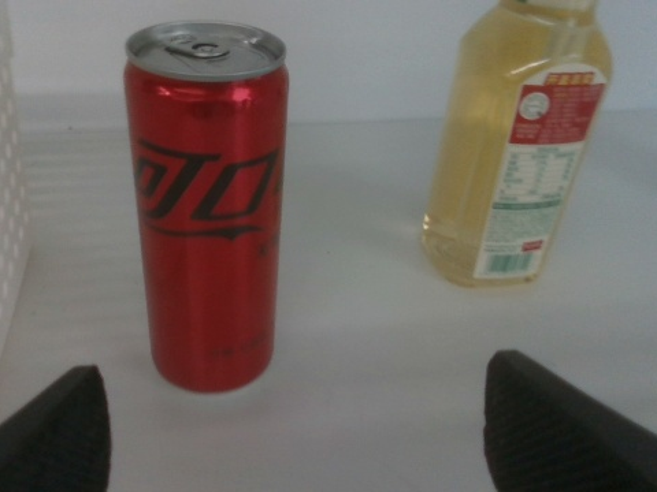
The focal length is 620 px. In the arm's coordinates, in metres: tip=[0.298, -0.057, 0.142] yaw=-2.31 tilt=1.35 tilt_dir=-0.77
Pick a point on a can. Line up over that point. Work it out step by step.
Can: pixel (207, 205)
Where the gripper would land: below the picture
Gap right in the picture: about -0.027 m
Gap up in the picture: about 0.104 m
Picture right, in the arm's axes = (cos(yaw), sin(yaw)) = (cos(-2.31), sin(-2.31)) = (-0.674, -0.739)
Picture up, in the arm's axes = (-sin(yaw), cos(yaw)) = (0.739, -0.674)
Move = gap right * picture right + gap up * picture up = -0.027 * (-0.674, -0.739) + 0.104 * (0.739, -0.674) = (0.095, -0.050) m
Target = tip + move = (0.298, -0.057) + (0.095, -0.050) = (0.393, -0.107) m
Length of the move = sqrt(0.095^2 + (-0.050)^2) = 0.107 m
Lined up already (within 0.02 m)? 0.107 >= 0.02, so no
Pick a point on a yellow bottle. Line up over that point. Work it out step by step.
Yellow bottle: pixel (520, 151)
Where the gripper would land: below the picture
Gap right in the picture: about 0.112 m
Gap up in the picture: about 0.182 m
Picture right, in the arm's axes = (cos(yaw), sin(yaw)) = (cos(-2.31), sin(-2.31)) = (-0.674, -0.739)
Picture up, in the arm's axes = (-sin(yaw), cos(yaw)) = (0.739, -0.674)
Move = gap right * picture right + gap up * picture up = 0.112 * (-0.674, -0.739) + 0.182 * (0.739, -0.674) = (0.059, -0.205) m
Target = tip + move = (0.298, -0.057) + (0.059, -0.205) = (0.357, -0.262) m
Length of the move = sqrt(0.059^2 + (-0.205)^2) = 0.213 m
Lined up already (within 0.02 m)? 0.213 >= 0.02, so no
